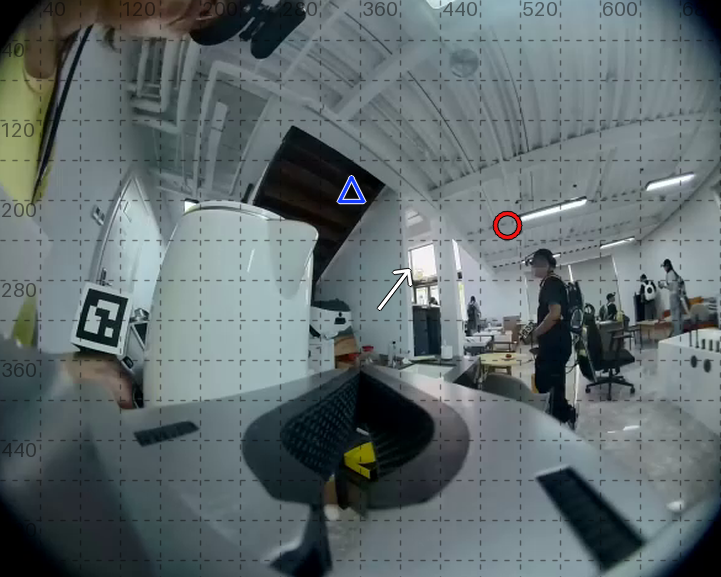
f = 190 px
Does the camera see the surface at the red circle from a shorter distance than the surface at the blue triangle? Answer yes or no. no
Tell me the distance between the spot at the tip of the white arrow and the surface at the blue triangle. About 1.25 m apart.
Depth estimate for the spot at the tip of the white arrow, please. Roughly 2.06 m.
